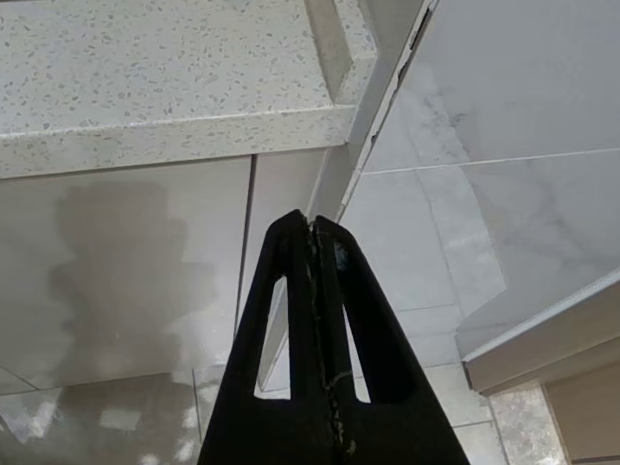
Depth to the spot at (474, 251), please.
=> Approximately 57.4 cm.
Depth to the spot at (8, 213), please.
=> Approximately 38.6 cm.
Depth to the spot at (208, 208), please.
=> Approximately 43.4 cm.
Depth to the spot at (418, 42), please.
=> Approximately 26.9 cm.
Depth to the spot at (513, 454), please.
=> Approximately 108.3 cm.
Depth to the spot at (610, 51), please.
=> Approximately 31.3 cm.
